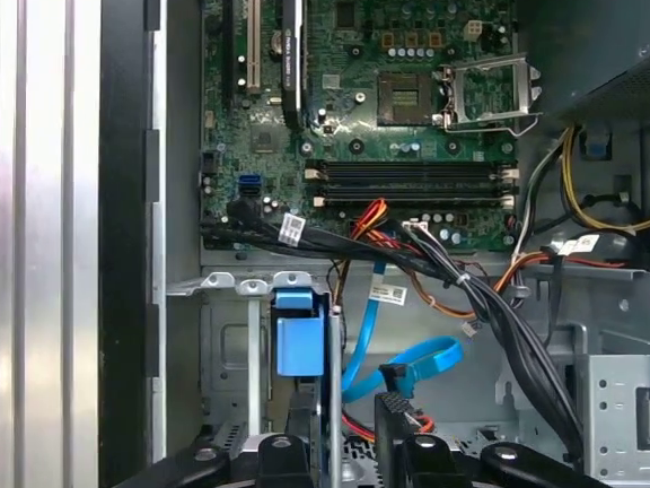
Distance of the dark plug at [393, 377] from the lens? Round it.
Answer: 18 centimetres
Okay, how far behind the spot at [629, 98] does the spot at [216, 294] sit? Round it.
Answer: 8 centimetres
How much distance separates the camera from the spot at [549, 182]? Round it.
Answer: 36 centimetres
From the spot at [519, 242], how far is the dark plug at [393, 377]? Round it.
Answer: 21 centimetres
Find the distance between the spot at [397, 249] and the camera. Round it.
Answer: 29 centimetres
How far away does the spot at [304, 51] sit from the point where this was shot? Round it.
Answer: 28 centimetres
need distance the spot at [629, 98] to the spot at [549, 182]
Round it.
Answer: 9 centimetres
Depth estimate for the spot at [71, 443], please. Round it.
Answer: 36 centimetres
